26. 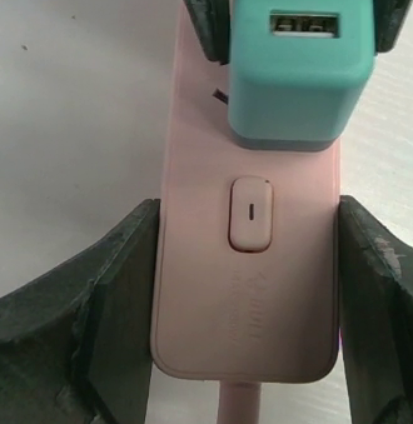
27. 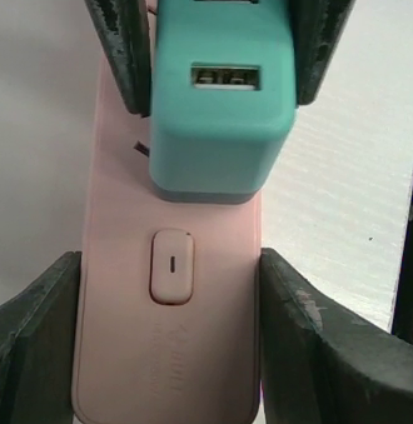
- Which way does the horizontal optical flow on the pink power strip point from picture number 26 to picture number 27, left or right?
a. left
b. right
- a
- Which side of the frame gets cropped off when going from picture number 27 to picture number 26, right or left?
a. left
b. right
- b
